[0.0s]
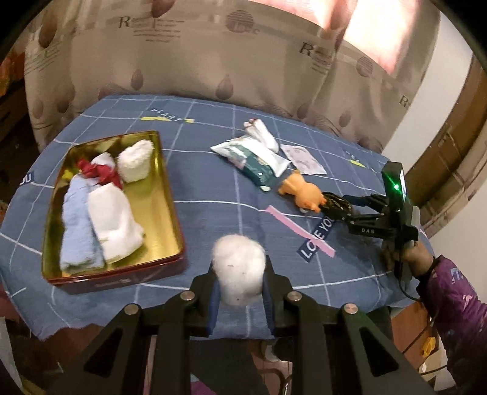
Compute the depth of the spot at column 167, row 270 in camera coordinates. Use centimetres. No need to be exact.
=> 17
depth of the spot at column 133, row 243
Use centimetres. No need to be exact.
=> 18
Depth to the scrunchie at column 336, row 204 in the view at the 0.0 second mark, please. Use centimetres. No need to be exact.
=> 32
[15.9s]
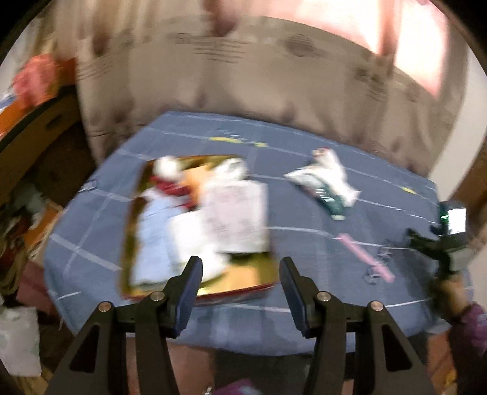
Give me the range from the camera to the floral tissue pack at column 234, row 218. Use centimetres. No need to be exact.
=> 23
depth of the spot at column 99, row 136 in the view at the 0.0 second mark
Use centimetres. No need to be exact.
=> 31
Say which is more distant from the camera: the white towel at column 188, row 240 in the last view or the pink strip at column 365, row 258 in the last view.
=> pink strip
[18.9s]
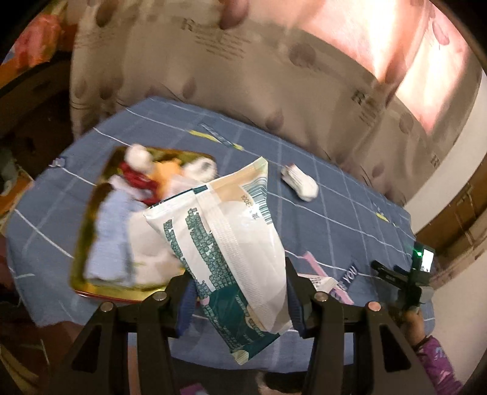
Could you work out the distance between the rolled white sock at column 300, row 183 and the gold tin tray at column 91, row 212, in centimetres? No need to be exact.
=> 35
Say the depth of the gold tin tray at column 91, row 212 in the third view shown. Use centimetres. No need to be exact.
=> 17
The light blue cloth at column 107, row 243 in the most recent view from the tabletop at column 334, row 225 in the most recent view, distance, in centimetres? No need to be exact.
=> 41
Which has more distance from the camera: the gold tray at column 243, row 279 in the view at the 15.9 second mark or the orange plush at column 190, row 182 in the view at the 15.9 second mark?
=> orange plush
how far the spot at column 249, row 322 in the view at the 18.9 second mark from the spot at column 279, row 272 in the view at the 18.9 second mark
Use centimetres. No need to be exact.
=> 3
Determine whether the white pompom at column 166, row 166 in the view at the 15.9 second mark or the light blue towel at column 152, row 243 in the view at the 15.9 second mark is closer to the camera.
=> light blue towel
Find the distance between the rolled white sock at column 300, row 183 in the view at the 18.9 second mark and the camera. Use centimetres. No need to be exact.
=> 36
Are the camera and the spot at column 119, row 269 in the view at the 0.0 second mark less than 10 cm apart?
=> No
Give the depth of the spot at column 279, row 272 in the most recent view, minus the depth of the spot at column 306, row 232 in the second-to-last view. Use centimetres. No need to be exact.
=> -18
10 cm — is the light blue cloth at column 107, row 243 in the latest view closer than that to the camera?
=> No
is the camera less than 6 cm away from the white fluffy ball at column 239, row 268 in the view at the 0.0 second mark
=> No
